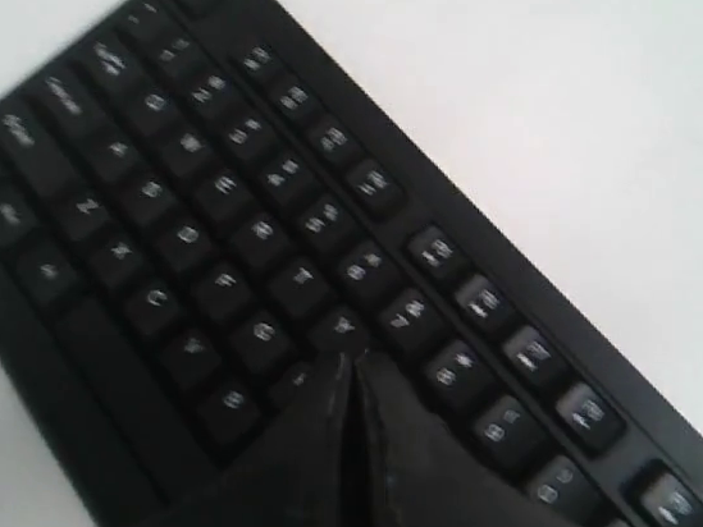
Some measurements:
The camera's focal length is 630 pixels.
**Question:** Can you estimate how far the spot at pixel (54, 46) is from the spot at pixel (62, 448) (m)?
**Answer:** 0.147

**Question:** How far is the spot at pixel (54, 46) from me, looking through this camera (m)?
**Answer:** 0.236

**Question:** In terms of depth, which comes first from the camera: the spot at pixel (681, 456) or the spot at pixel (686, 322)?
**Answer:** spot at pixel (681, 456)

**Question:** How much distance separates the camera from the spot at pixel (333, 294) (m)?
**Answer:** 0.187

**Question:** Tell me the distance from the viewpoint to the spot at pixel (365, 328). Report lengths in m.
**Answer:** 0.183

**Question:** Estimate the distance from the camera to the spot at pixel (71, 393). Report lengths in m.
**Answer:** 0.190

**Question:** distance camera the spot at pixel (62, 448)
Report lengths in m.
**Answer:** 0.188

